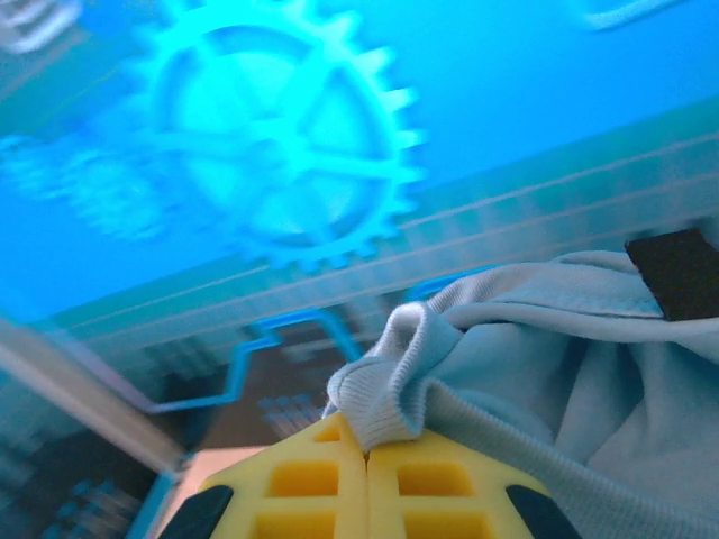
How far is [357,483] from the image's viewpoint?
6.4cm

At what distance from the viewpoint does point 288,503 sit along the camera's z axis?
6.0cm

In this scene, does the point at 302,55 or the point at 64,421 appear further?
the point at 64,421

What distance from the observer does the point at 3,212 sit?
0.551 m

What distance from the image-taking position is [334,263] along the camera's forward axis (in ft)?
1.622

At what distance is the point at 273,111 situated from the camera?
0.392 m

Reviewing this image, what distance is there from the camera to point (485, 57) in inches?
12.85

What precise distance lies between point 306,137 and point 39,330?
0.618m

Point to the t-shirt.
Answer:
[539, 371]

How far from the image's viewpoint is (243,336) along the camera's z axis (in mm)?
618

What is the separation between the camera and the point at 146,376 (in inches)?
29.46

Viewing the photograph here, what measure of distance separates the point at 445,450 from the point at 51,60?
501 mm

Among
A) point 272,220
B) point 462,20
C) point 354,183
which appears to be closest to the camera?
point 462,20

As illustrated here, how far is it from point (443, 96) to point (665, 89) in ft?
0.521

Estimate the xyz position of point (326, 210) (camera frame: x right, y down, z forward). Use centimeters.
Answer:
(-3.6, -6.5, 45.0)

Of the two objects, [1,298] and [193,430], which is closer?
[1,298]

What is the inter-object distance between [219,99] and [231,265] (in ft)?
0.666

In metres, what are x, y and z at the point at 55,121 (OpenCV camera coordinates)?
(-0.314, -0.156, 0.447)
